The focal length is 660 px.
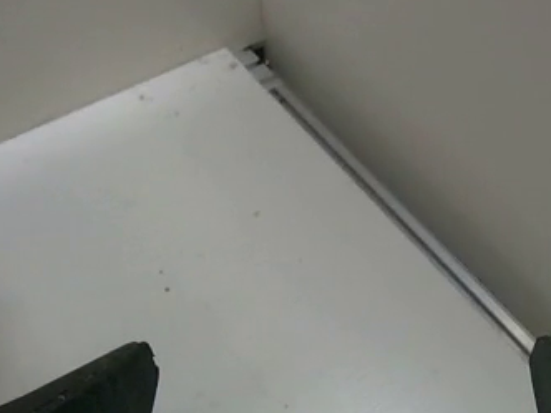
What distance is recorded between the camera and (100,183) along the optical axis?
64.3cm

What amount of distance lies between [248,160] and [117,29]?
177mm

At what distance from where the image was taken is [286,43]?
736 mm

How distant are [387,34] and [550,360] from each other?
0.475m

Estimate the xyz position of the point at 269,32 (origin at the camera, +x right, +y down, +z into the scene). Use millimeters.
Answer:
(-4, -193, 759)

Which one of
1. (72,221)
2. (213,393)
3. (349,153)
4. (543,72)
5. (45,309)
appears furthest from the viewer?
(349,153)

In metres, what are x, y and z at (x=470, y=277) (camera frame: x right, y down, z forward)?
(0.176, 0.064, 0.574)

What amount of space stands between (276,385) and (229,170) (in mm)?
228

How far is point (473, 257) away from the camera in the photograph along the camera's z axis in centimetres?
60.6

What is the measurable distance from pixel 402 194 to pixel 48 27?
1.192ft

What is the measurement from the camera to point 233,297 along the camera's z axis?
0.556 metres

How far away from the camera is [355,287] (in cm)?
55.7

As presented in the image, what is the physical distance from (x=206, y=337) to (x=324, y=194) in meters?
0.178

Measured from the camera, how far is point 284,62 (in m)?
0.759

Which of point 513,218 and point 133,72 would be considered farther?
point 133,72

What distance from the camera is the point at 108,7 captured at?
2.145 ft

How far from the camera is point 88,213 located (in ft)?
2.034

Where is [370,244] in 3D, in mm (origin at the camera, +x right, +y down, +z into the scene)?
(86, 34, 584)

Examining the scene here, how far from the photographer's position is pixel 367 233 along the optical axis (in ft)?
1.942

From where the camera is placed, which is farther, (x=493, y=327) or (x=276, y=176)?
(x=276, y=176)

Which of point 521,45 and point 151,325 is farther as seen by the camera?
point 151,325

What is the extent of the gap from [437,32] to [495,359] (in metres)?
0.263

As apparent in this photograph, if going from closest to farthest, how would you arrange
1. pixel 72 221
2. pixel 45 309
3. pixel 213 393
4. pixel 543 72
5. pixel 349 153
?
pixel 543 72 < pixel 213 393 < pixel 45 309 < pixel 72 221 < pixel 349 153
